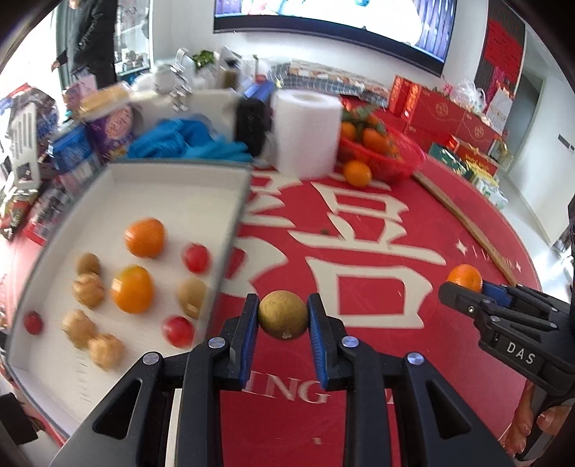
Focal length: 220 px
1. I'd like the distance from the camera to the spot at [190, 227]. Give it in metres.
approx. 0.20 metres
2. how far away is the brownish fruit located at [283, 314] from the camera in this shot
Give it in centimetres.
approx. 10 centimetres
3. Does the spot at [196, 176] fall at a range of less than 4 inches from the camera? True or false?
false
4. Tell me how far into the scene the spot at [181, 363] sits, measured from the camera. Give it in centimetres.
approx. 7 centimetres
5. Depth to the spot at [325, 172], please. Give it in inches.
approx. 11 inches
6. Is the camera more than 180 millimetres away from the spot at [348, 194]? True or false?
true
